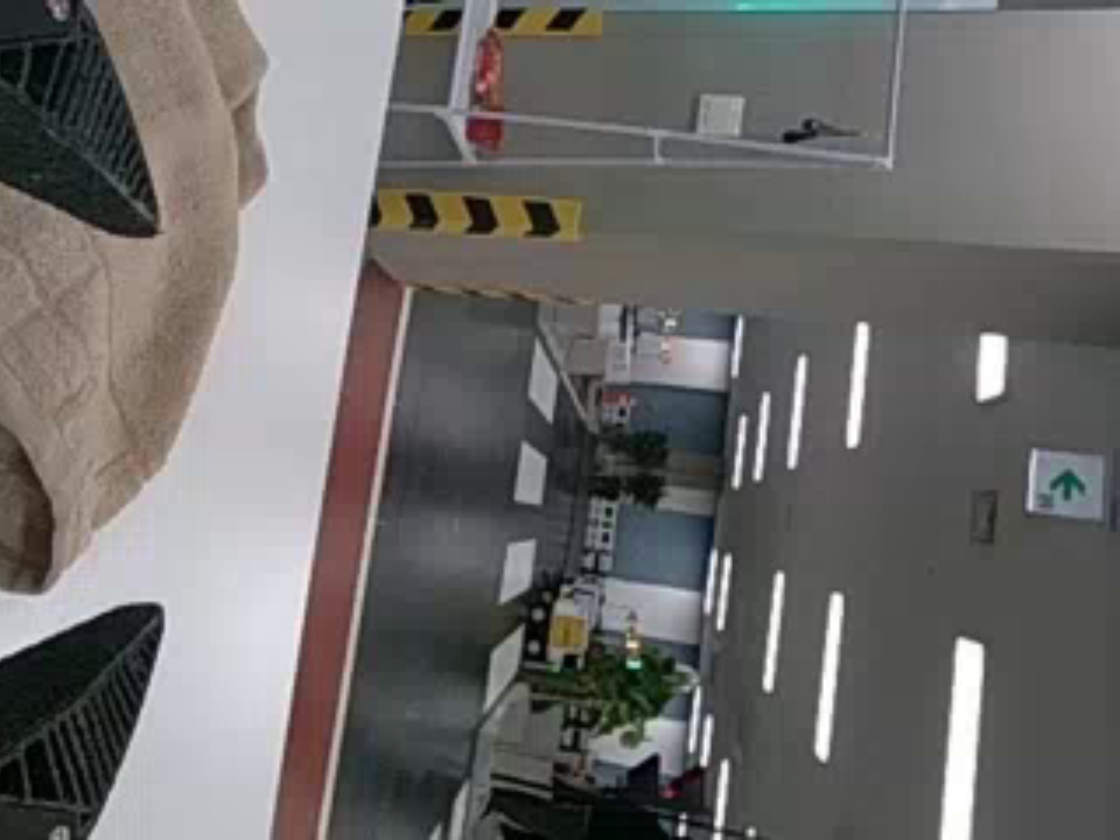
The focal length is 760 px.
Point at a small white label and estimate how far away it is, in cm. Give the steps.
Position in the image: (1069, 474)
Endpoints: (1065, 515), (1070, 452)
Apparent span = sqrt((1070 - 1065)**2 + (515 - 452)**2) = 63 px
Real span ~ 22.4 cm
Distance = focal length * real span / apparent span = 760 * 22.4 / 63 = 270.2 cm
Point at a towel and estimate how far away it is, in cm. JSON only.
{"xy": [22, 323], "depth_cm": 25.5}
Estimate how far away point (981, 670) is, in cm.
346.1
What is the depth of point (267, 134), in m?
0.524
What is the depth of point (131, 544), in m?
0.426
